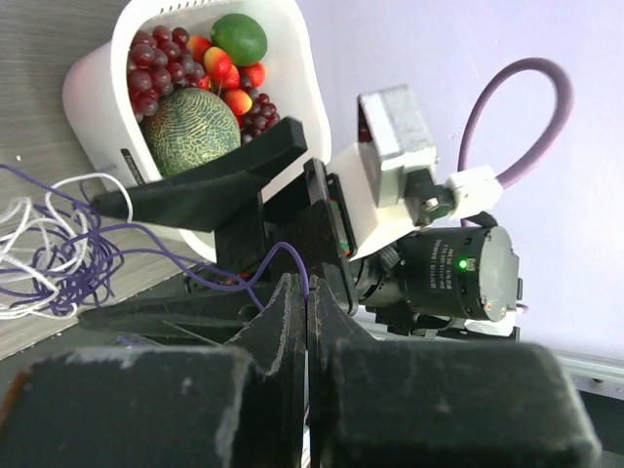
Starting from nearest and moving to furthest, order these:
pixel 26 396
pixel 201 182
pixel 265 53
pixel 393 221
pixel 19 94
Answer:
1. pixel 26 396
2. pixel 393 221
3. pixel 201 182
4. pixel 19 94
5. pixel 265 53

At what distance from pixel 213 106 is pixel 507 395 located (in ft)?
1.538

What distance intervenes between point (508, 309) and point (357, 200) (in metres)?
0.117

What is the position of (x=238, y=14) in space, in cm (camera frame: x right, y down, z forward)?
(-10.2, -30.3, 51.8)

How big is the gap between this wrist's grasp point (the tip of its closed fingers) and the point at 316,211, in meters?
0.053

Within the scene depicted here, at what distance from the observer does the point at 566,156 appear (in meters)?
0.621

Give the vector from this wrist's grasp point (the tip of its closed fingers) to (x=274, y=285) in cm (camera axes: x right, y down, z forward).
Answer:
(-1.5, 0.5, 2.9)

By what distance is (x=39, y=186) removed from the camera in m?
0.400

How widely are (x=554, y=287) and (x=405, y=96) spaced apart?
0.685m

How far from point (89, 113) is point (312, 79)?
1.091 feet

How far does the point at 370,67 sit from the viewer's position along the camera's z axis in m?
0.738

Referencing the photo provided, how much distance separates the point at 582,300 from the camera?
0.673 m

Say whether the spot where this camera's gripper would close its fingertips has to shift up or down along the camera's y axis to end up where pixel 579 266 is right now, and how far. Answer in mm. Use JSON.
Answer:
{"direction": "down", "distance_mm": 35}

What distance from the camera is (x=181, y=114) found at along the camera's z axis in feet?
1.390

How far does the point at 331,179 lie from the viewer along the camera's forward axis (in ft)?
0.675

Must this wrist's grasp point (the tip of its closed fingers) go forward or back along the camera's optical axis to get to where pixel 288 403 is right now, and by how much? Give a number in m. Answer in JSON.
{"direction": "back", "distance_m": 0.095}

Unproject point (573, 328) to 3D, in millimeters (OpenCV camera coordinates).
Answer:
(479, 169, 695)

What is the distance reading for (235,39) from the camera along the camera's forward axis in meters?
0.514

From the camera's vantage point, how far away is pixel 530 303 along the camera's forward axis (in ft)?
2.357

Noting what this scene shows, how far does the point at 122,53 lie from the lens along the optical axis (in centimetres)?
32.1

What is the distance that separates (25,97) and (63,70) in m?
0.054

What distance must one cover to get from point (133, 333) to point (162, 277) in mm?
368

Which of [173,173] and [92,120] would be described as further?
[173,173]

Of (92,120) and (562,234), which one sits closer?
(92,120)

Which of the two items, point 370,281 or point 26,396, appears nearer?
point 26,396

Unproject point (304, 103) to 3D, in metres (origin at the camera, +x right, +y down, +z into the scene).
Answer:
(-0.013, -0.211, 0.610)

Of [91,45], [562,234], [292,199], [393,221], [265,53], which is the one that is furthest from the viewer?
[562,234]
